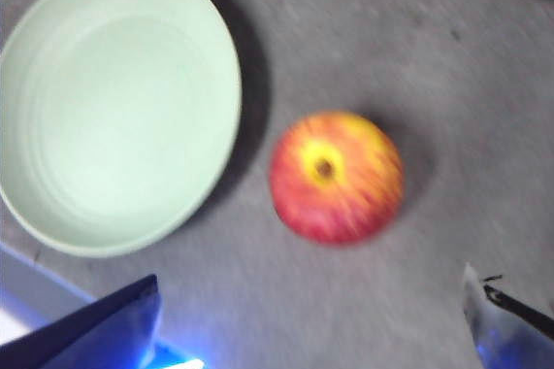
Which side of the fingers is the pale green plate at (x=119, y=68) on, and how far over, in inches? left 5.7 in
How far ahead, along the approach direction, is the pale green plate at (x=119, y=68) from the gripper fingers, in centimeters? 22.6 cm
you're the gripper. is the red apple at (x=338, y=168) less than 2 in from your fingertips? no
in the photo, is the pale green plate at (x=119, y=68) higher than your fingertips yes
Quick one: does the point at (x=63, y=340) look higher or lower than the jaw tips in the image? lower
